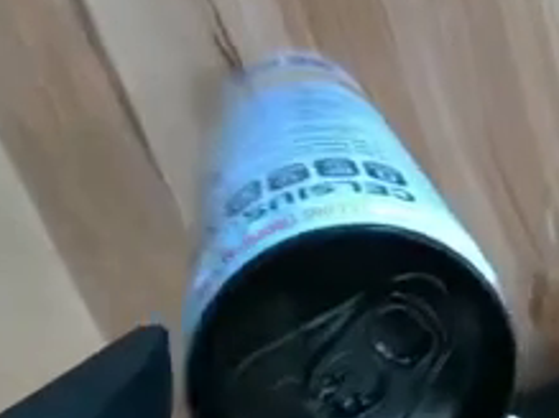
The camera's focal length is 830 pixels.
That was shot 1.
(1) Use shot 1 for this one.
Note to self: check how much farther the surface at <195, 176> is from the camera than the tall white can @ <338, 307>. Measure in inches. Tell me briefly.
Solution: Just about 6.0 inches.
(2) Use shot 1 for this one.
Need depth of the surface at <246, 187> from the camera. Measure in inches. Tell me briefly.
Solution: I'd say 6.1 inches.
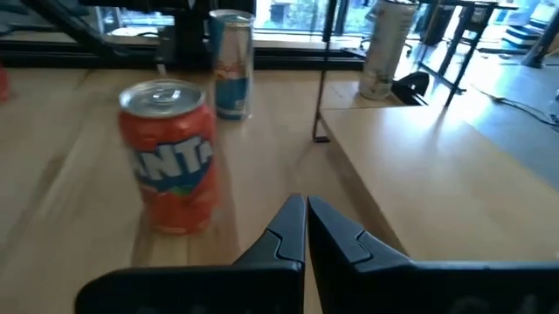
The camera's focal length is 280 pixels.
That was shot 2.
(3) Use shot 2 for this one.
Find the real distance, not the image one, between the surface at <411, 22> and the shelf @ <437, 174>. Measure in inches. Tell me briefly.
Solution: I get 10.6 inches.
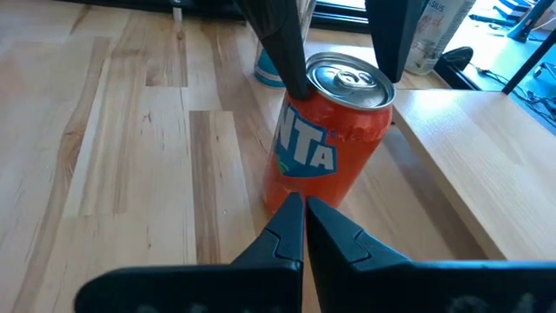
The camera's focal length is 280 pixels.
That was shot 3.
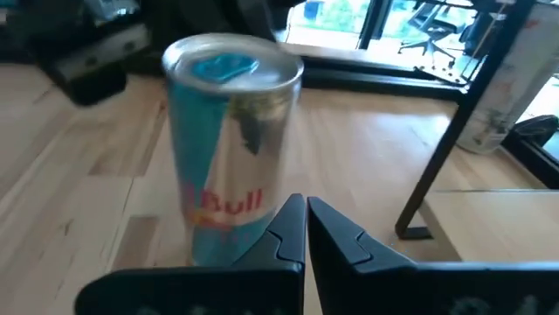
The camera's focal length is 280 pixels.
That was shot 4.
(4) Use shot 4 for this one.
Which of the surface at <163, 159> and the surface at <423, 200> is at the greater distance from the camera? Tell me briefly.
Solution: I think the surface at <163, 159>.
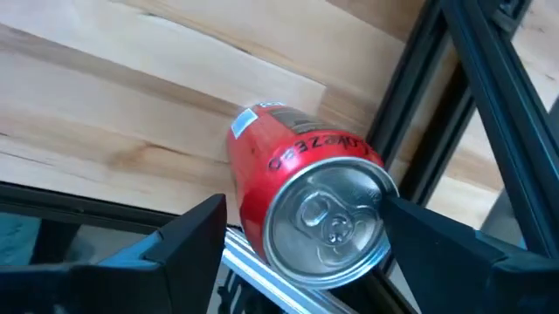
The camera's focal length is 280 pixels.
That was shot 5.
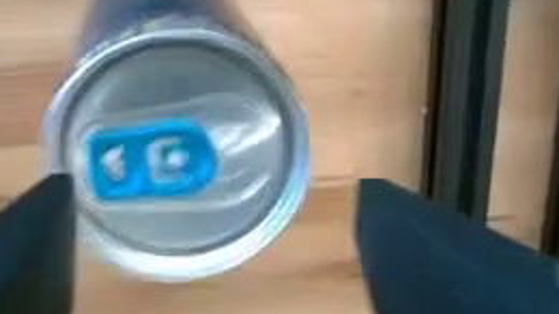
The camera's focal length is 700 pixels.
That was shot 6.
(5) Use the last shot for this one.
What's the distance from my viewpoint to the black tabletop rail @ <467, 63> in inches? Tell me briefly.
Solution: I'd say 10.5 inches.
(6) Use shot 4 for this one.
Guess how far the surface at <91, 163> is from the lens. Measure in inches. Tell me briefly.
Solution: The surface at <91, 163> sits about 9.3 inches away.
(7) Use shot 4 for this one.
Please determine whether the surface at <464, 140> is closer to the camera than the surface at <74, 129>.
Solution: Nope
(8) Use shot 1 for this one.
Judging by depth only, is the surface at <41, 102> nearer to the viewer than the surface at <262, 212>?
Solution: Nope
